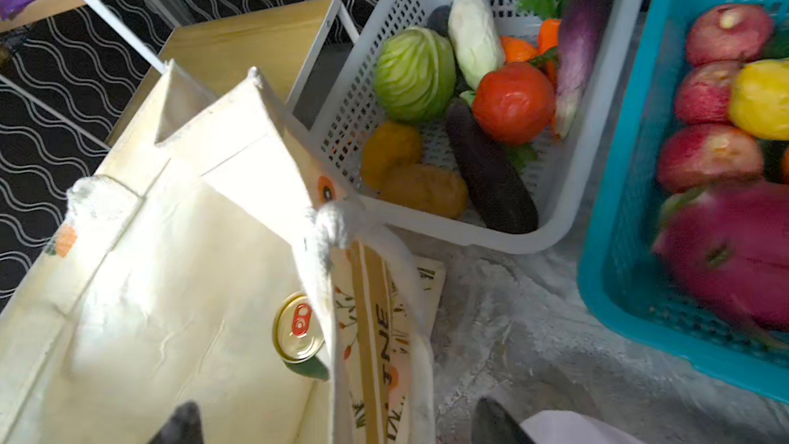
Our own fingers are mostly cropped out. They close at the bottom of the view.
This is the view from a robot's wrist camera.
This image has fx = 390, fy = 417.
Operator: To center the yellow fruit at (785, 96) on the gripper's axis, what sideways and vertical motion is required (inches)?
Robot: right: 11.9 in, up: 1.2 in
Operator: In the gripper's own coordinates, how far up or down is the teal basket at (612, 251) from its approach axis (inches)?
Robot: down: 2.2 in
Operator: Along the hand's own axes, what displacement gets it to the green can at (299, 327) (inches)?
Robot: left: 1.1 in, down: 5.5 in, forward: 7.0 in
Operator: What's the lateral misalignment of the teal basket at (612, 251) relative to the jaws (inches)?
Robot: right: 7.4 in
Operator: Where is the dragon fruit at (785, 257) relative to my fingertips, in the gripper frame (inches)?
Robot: right: 10.4 in, down: 1.6 in, forward: 4.8 in
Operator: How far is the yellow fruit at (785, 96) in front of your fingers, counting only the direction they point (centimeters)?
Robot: 19.6 cm
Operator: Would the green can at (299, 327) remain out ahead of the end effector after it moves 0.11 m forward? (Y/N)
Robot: Y
